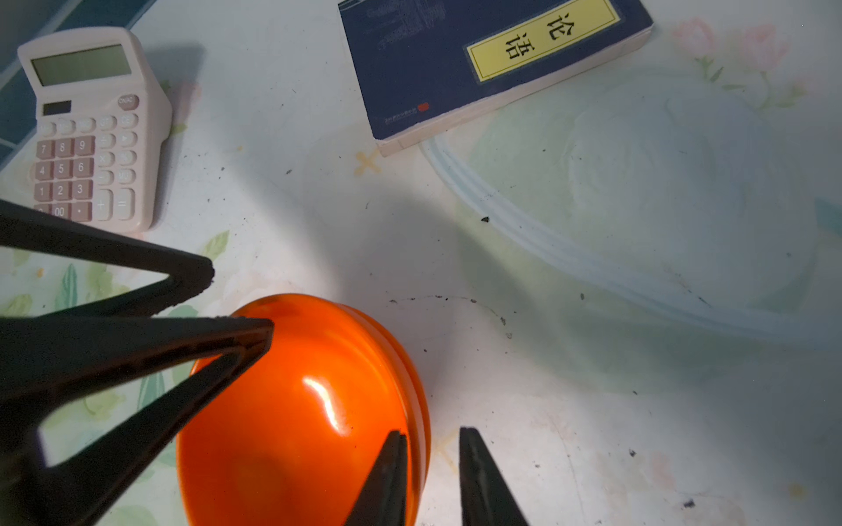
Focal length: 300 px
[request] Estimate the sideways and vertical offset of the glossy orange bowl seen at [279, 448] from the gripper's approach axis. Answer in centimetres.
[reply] Left 7.1 cm; down 4.2 cm
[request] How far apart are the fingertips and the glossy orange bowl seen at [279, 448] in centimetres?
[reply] Approx. 8.7 cm
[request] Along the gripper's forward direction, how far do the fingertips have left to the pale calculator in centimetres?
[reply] Approx. 19.9 cm
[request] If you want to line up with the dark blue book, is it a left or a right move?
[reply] Right
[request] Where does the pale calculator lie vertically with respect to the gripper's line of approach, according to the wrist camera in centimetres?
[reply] Up 8.6 cm
